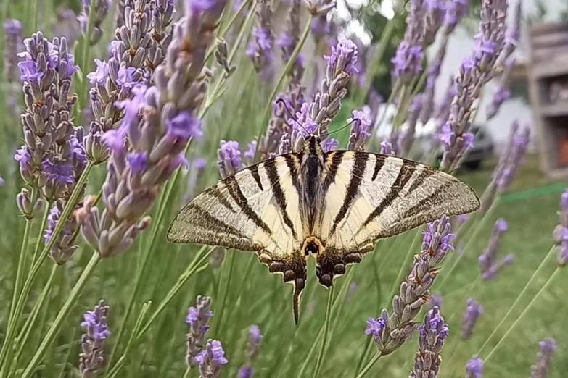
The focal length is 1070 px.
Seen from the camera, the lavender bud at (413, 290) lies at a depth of 25.1cm.
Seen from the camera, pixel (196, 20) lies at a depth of 17.8cm.
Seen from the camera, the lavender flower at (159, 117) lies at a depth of 18.4cm.
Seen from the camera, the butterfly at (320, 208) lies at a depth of 28.2cm.
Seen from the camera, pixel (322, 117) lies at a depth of 25.5cm.
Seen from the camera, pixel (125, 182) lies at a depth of 18.9cm.
